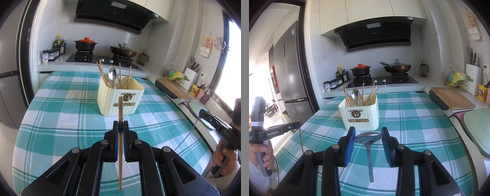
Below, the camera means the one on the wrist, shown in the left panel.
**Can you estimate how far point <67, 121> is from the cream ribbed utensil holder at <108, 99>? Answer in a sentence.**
The vector from the cream ribbed utensil holder at <108, 99> to point <67, 121> has a length of 6.7 inches.

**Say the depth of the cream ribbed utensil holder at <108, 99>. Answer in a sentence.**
The cream ribbed utensil holder at <108, 99> appears at a camera distance of 12.4 inches.

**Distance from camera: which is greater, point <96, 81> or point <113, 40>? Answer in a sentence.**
Looking at point <96, 81> and point <113, 40>, the one further back is point <113, 40>.

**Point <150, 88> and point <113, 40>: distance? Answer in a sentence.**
The 3D distance between point <150, 88> and point <113, 40> comes to 33.6 inches.

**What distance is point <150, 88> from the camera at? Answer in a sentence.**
The estimated depth of point <150, 88> from the camera is 28.4 inches.

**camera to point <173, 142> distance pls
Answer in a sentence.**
Point <173, 142> has a depth from the camera of 12.6 inches.

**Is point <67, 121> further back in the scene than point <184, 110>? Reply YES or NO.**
NO

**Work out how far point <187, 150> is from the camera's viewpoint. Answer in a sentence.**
The range from the camera to point <187, 150> is 11.3 inches.

